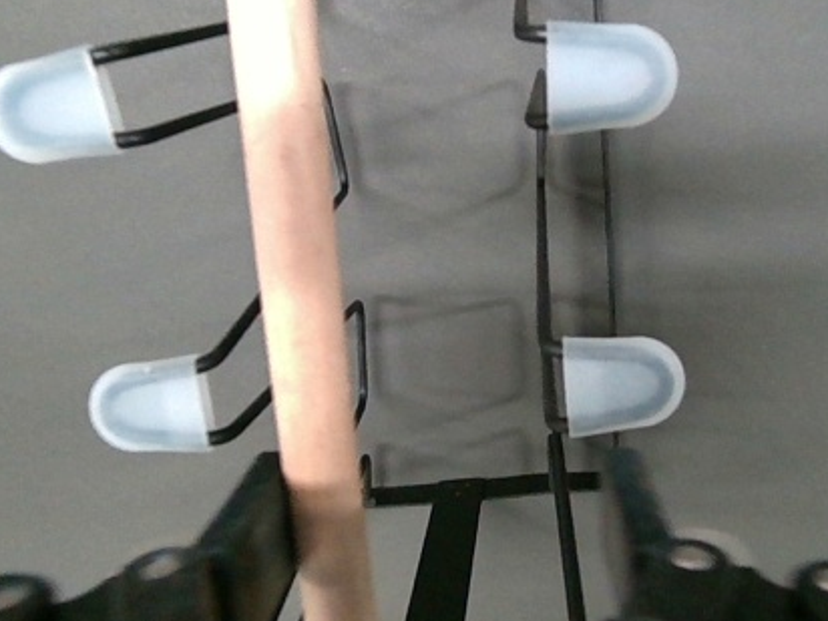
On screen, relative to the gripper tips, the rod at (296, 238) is higher.
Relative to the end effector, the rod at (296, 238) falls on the left.
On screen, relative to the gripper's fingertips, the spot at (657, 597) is lower.
